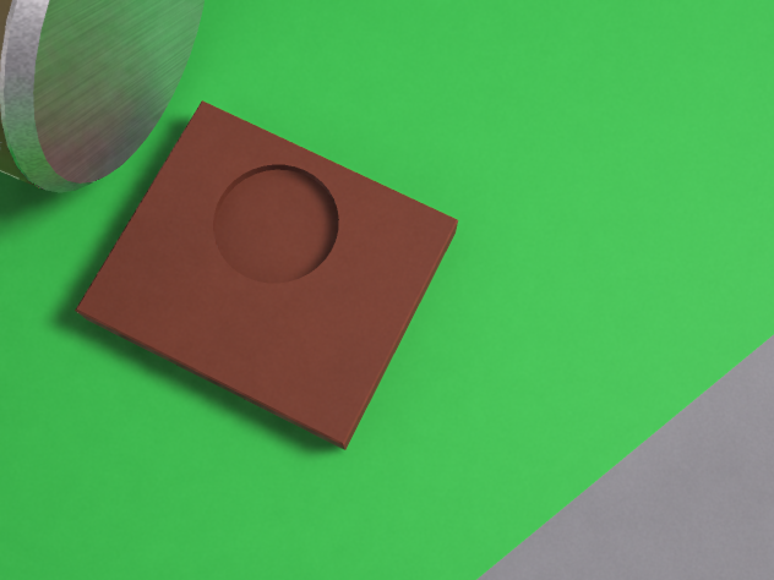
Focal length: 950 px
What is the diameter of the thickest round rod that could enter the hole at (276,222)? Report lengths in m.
0.032 meters

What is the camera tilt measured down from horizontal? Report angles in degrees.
74°

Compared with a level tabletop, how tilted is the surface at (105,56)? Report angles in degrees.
90°

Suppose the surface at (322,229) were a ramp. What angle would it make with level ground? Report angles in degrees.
0°

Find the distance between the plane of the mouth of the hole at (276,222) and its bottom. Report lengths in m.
0.003 meters

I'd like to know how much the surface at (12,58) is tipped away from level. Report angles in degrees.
57°

